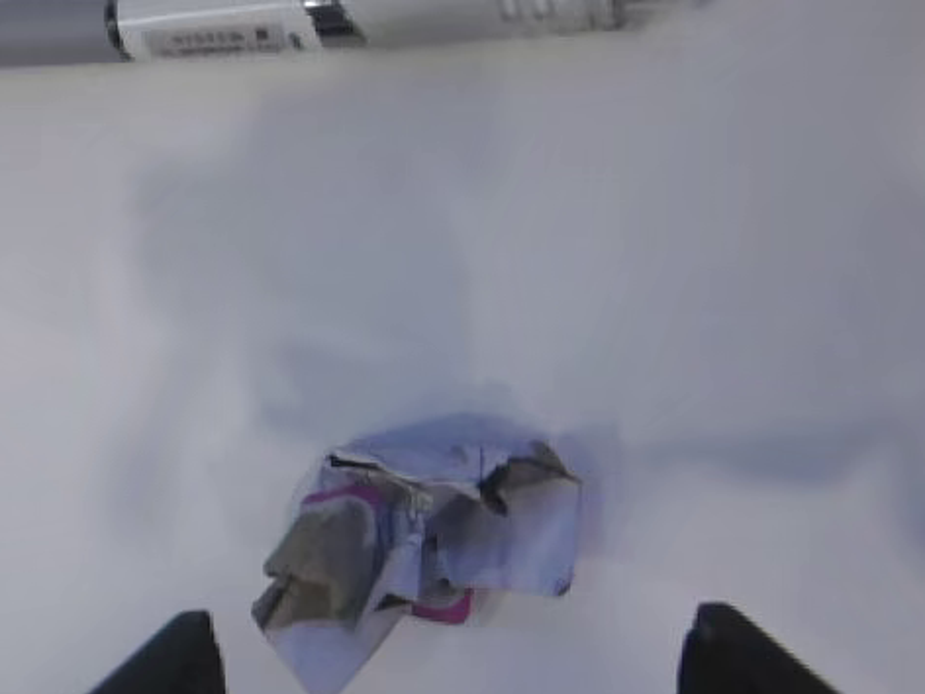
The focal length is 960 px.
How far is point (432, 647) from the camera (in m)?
0.188
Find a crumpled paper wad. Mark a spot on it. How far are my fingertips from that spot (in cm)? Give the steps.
Where the fingertips would meet: pixel (443, 635), depth: about 12.1 cm
Crumpled paper wad: pixel (412, 551), depth: about 15.6 cm
Ahead = object depth - fingertip depth = 15.6 - 12.1 = 3.5 cm
Right of the fingertips: about -0.5 cm
Down from the fingertips: about -0.6 cm
Distance = sqrt(ahead^2 + right^2 + down^2) = sqrt(3.5^2 + (-0.5)^2 + (-0.6)^2) = 3.6 cm
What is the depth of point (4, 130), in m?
0.181
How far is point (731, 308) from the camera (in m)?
0.166
